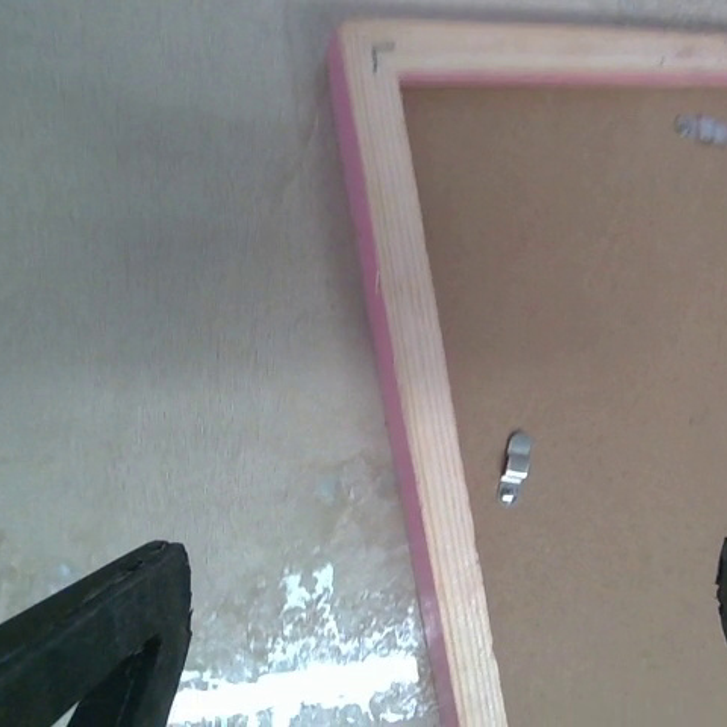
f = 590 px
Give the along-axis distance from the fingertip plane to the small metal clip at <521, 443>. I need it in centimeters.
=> about 9.1 centimeters
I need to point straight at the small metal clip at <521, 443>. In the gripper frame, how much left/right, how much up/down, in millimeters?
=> right: 22 millimeters and down: 34 millimeters
